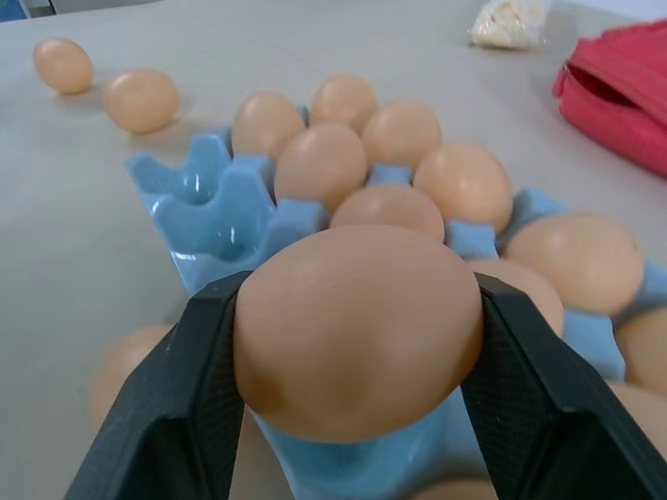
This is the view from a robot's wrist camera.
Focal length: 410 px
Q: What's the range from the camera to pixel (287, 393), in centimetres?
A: I'd estimate 7.1 cm.
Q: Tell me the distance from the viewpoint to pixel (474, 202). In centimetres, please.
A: Approximately 16.4 cm.
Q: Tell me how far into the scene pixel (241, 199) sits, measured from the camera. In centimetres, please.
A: 19.2 cm.
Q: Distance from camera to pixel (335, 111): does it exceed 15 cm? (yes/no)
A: yes
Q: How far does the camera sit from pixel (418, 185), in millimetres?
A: Approximately 171 mm.
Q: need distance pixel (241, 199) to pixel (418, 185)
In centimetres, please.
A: Somewhere around 8.1 cm.
